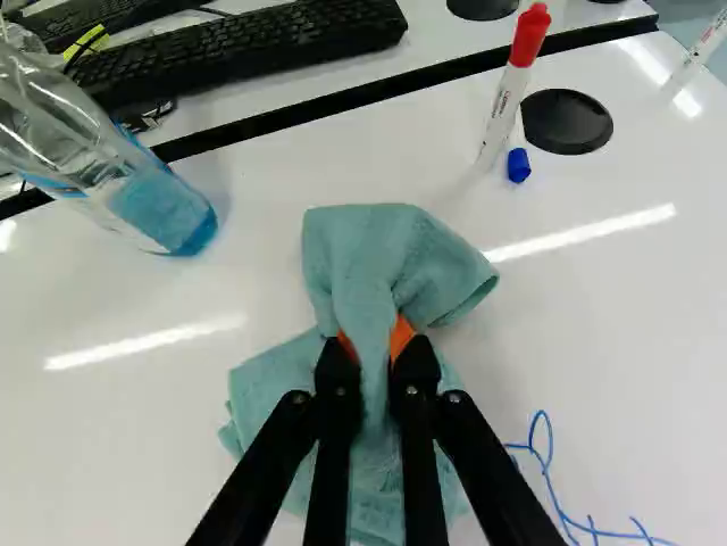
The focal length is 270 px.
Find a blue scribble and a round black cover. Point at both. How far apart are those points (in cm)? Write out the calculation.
Blue scribble: pixel (551, 485), depth ≈ 16.7 cm
Round black cover: pixel (565, 123), depth ≈ 26.0 cm
Difference in the image plane ≈ 29.1 cm
Depth difference = 26.0 - 16.7 = 9.3 cm
Straight-line distance = √(difference in the image plane² + depth difference²) = √(29.1² + 9.3²) = 30.5 cm
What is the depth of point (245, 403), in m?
0.186
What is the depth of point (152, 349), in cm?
22.7
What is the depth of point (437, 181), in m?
0.256
